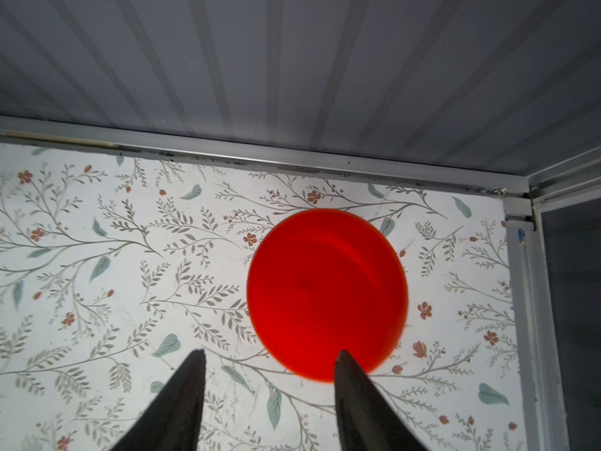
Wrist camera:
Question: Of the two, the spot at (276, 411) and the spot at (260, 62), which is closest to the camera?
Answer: the spot at (260, 62)

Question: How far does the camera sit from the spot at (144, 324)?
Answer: about 10.5 inches

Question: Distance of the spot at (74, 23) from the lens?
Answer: about 7.3 inches

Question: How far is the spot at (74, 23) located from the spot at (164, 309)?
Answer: about 10.4 inches

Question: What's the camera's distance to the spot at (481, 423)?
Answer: about 11.5 inches

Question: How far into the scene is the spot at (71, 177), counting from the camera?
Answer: about 11.3 inches

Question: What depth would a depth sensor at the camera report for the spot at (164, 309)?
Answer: about 10.8 inches

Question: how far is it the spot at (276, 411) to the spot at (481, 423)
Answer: about 8.4 inches

